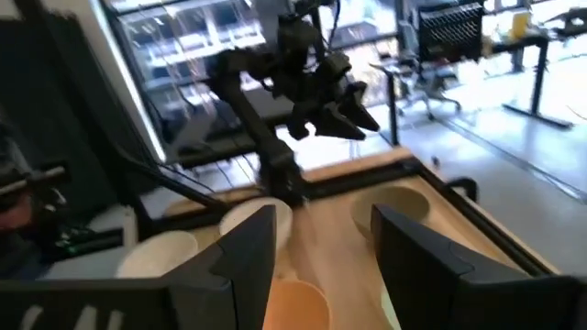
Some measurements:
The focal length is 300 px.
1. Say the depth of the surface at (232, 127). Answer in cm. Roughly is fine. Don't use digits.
one hundred twenty-one centimetres
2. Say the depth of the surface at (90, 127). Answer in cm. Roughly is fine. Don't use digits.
sixty-three centimetres
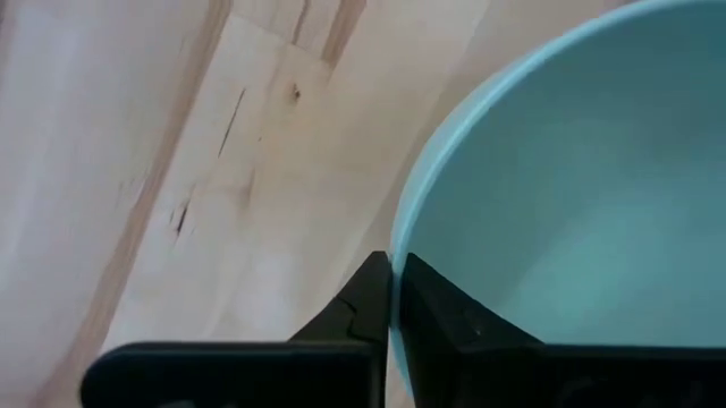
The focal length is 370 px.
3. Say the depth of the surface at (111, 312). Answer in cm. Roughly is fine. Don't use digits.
seventeen centimetres
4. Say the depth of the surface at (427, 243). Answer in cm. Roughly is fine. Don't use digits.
eleven centimetres
